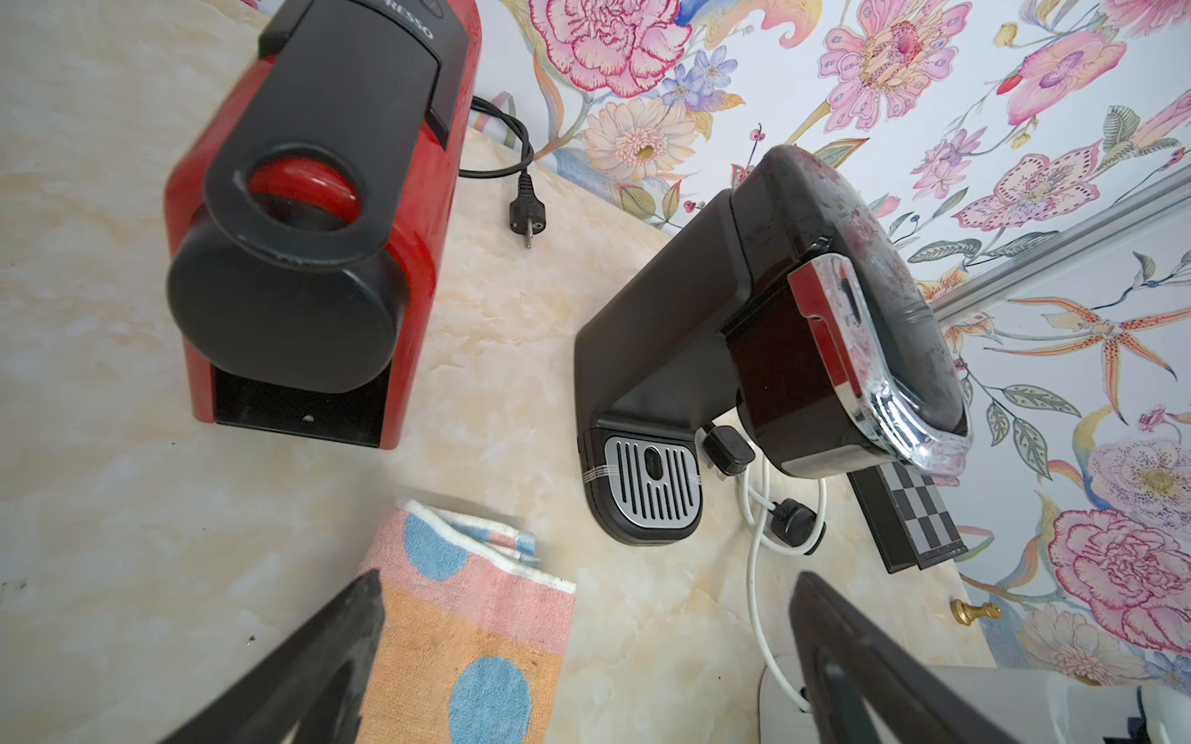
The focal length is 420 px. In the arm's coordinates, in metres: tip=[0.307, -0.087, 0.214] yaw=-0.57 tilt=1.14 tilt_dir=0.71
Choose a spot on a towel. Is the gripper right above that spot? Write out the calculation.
Towel: at (477, 615)
Going straight down, the gripper lands at: (424, 632)
Offset right in the image ≈ 0.028 m
Offset up in the image ≈ 0.008 m
Image right, in the arm's axes = (cos(yaw), sin(yaw)) = (cos(-0.57), sin(-0.57)) = (0.842, -0.540)
Image up, in the arm's axes = (-sin(yaw), cos(yaw)) = (0.540, 0.842)
Move = offset right * image right + offset up * image up = 0.028 * (0.842, -0.540) + 0.008 * (0.540, 0.842) = (0.028, -0.008) m
Goal = tip + move = (0.307, -0.087) + (0.028, -0.008) = (0.335, -0.095) m
Distance to move = sqrt(0.028^2 + (-0.008)^2) = 0.029 m
Lined up (within 0.02 m)? 0.029 >= 0.02, so no
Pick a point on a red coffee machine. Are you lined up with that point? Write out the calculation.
Red coffee machine: at (312, 184)
Going straight down, the gripper lands at: (424, 632)
Offset right in the image ≈ -0.085 m
Offset up in the image ≈ 0.092 m
Image right, in the arm's axes = (cos(yaw), sin(yaw)) = (cos(-0.57), sin(-0.57)) = (0.842, -0.540)
Image up, in the arm's axes = (-sin(yaw), cos(yaw)) = (0.540, 0.842)
Move = offset right * image right + offset up * image up = -0.085 * (0.842, -0.540) + 0.092 * (0.540, 0.842) = (-0.022, 0.123) m
Goal = tip + move = (0.307, -0.087) + (-0.022, 0.123) = (0.285, 0.036) m
Distance to move = sqrt((-0.022)^2 + 0.123^2) = 0.125 m
Lined up (within 0.02 m)? 0.125 >= 0.02, so no
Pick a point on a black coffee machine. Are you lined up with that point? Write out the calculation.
Black coffee machine: at (775, 316)
Going straight down, the gripper lands at: (424, 632)
Offset right in the image ≈ 0.127 m
Offset up in the image ≈ 0.139 m
Image right, in the arm's axes = (cos(yaw), sin(yaw)) = (cos(-0.57), sin(-0.57)) = (0.842, -0.540)
Image up, in the arm's axes = (-sin(yaw), cos(yaw)) = (0.540, 0.842)
Move = offset right * image right + offset up * image up = 0.127 * (0.842, -0.540) + 0.139 * (0.540, 0.842) = (0.182, 0.048) m
Goal = tip + move = (0.307, -0.087) + (0.182, 0.048) = (0.489, -0.039) m
Distance to move = sqrt(0.182^2 + 0.048^2) = 0.188 m
Lined up (within 0.02 m)? 0.188 >= 0.02, so no
